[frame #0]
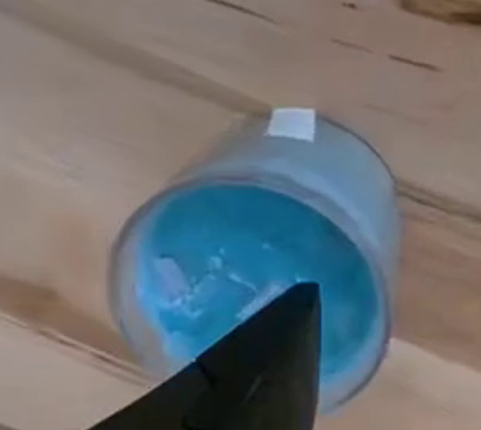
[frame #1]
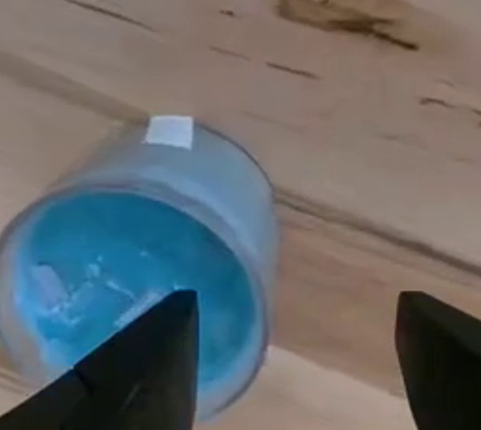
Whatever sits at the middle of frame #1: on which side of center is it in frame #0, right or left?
right
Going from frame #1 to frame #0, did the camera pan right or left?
left
